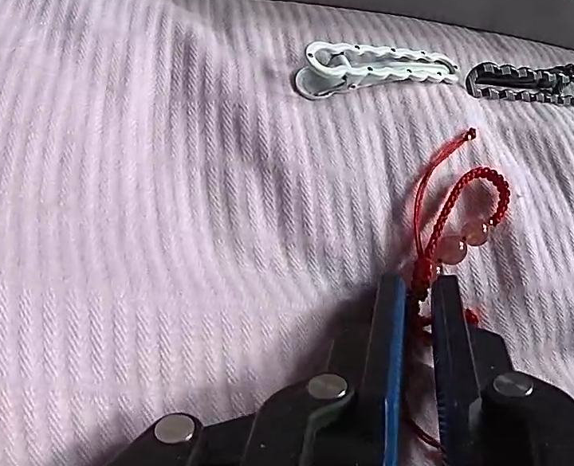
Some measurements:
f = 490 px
point (x=13, y=145) distance from viewpoint: 95 millimetres
est. distance point (x=409, y=150) to point (x=414, y=170): 6 millimetres
camera range to point (x=348, y=237): 112 millimetres
depth reading for point (x=409, y=150): 128 millimetres
straight-line distance point (x=301, y=153) to point (x=348, y=237): 25 millimetres
camera depth of point (x=304, y=94): 130 millimetres
